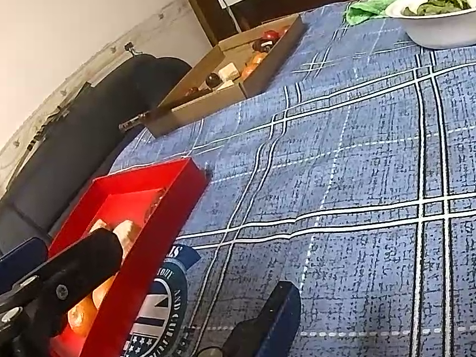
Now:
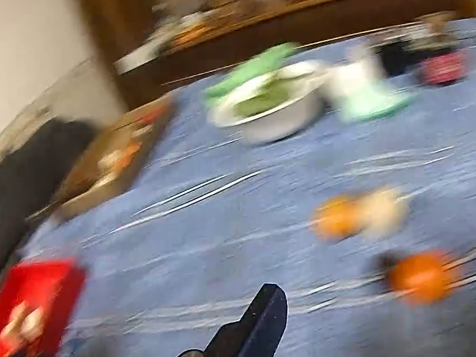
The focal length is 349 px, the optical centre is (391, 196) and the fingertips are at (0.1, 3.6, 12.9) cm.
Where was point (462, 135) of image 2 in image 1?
out of view
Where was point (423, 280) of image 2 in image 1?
out of view
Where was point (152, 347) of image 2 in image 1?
[331, 252]
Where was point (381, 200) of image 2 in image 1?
out of view
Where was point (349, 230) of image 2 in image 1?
out of view
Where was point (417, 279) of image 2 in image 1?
out of view
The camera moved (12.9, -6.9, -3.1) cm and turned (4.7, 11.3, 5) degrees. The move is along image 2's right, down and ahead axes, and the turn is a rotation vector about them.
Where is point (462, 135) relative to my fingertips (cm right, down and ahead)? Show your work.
Same point in image 1: out of view, so can't triangulate
Estimated depth ~ 33.3 cm
Right of the camera ~ 6.9 cm
Down from the camera ~ -6.0 cm
Offset = (right, down, depth) - fingertips = (6.9, -6.0, 33.3) - (0.1, 3.6, 12.9) = (6.8, -9.6, 20.4) cm
If I closed now, would that point be between the fingertips? no
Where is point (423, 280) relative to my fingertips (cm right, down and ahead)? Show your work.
Same point in image 1: out of view, so can't triangulate
Estimated depth ~ 20.1 cm
Right of the camera = (x - centre x) * depth / focal length = (423 - 391) * 20.1 / 349 = 1.8 cm
Down from the camera = (y - centre y) * depth / focal length = (280 - 196) * 20.1 / 349 = 4.8 cm
Offset = (right, down, depth) - fingertips = (1.8, 4.8, 20.1) - (0.1, 3.6, 12.9) = (1.7, 1.2, 7.2) cm
If I closed now, would that point be between the fingertips? no
